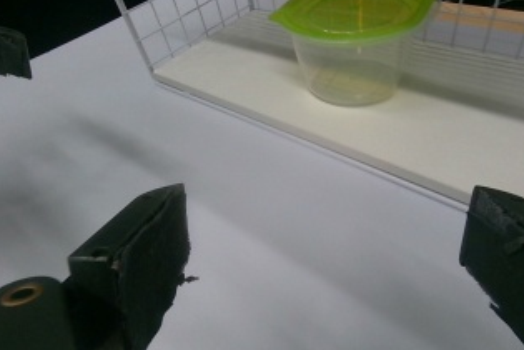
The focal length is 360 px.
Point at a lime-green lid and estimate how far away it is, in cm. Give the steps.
Pixel: (340, 15)
Endpoints: (271, 15), (425, 15)
Apparent size = 425 - 271 = 154 px
Actual size ~ 10.2 cm
Depth = focal length * actual size / apparent size = 360 * 10.2 / 154 = 23.8 cm
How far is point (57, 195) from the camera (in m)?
0.274
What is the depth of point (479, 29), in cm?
32.4
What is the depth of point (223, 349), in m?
0.178
